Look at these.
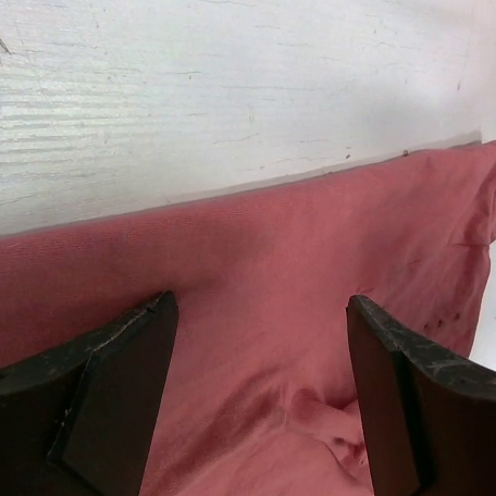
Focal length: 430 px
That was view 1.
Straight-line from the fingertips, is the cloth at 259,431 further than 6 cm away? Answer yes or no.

yes

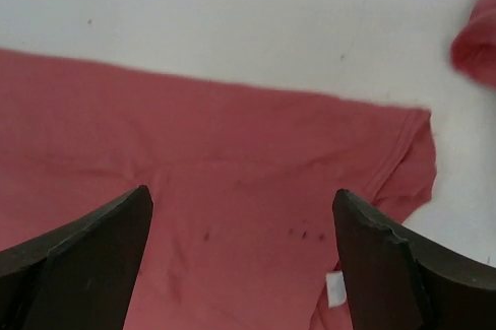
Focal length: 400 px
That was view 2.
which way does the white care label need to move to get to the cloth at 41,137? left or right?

left

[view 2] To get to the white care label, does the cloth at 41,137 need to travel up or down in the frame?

down

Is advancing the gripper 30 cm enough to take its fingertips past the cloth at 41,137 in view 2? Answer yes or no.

yes

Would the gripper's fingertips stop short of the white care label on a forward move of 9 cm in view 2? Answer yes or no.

no

